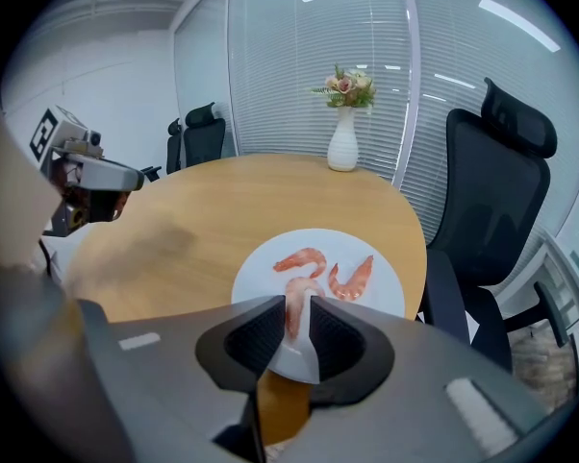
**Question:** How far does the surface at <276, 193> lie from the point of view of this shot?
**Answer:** 12.2 in

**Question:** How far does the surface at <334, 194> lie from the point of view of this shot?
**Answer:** 11.7 in

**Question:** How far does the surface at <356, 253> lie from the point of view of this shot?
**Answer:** 6.0 in

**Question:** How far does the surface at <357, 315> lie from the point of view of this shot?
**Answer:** 2.8 in

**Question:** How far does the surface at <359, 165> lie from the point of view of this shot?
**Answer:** 23.4 in

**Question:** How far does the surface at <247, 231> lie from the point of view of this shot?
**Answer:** 8.2 in

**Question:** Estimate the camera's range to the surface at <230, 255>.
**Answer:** 6.8 in

